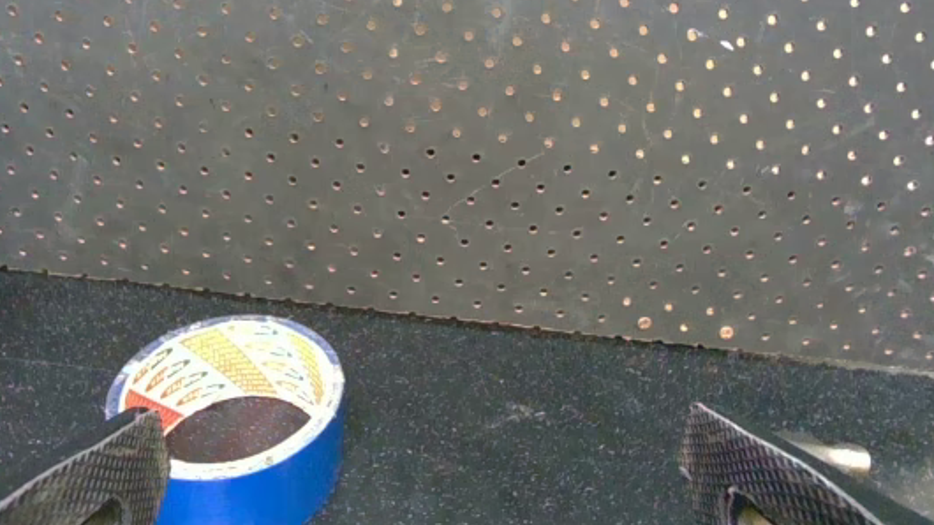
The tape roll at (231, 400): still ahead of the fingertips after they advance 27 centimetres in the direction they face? nope
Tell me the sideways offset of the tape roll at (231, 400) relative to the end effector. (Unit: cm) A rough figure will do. 10 centimetres to the left
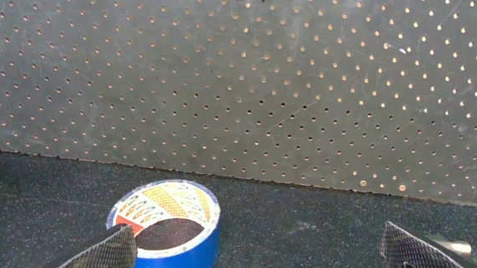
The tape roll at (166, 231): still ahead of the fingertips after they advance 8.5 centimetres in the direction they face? yep
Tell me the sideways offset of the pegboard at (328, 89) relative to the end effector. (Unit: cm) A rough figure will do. 8 centimetres to the right
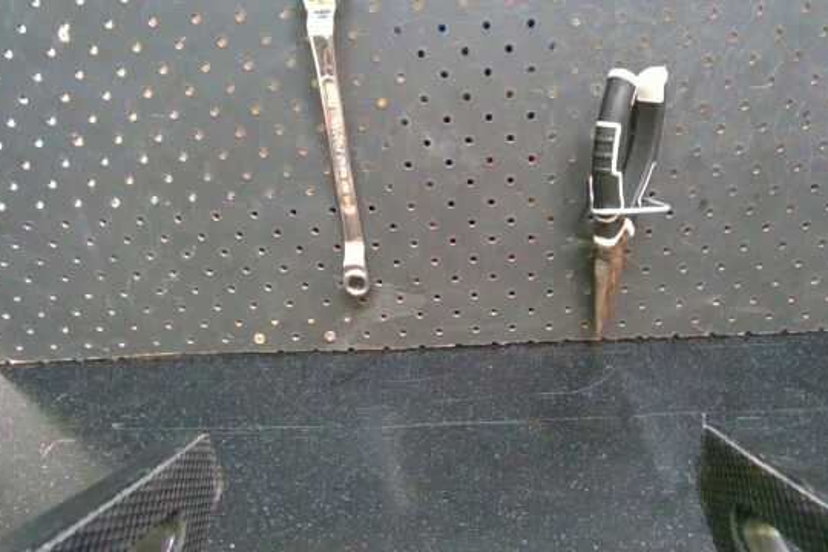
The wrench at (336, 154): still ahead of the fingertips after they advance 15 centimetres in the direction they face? yep
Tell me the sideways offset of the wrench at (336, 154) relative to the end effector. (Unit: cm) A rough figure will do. 8 centimetres to the left
